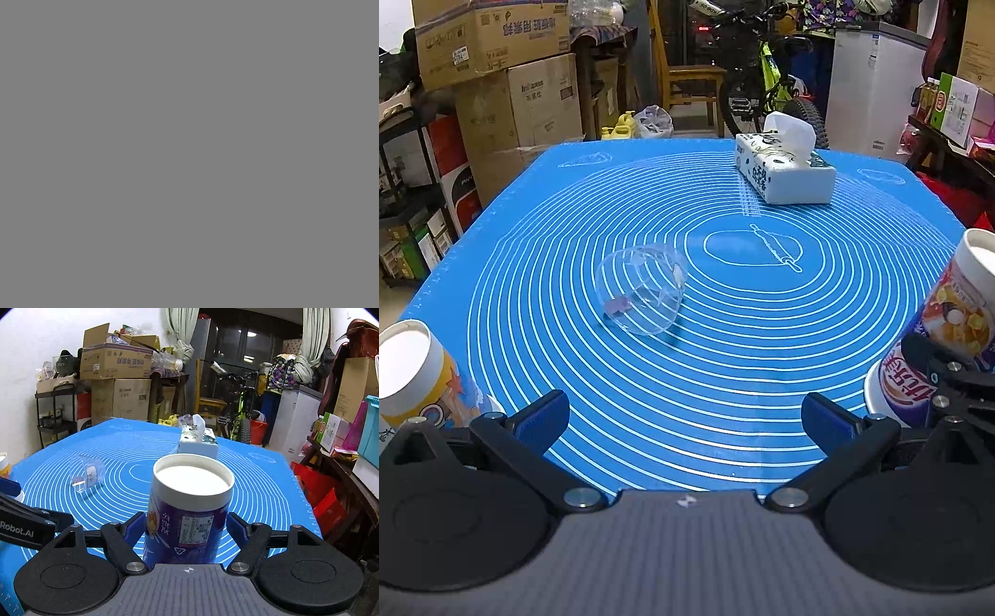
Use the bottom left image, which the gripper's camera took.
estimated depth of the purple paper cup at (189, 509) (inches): 3.9
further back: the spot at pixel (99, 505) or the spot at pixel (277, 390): spot at pixel (277, 390)
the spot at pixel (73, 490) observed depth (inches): 10.2
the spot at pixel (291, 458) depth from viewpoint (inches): 52.1
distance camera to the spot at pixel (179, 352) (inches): 62.9
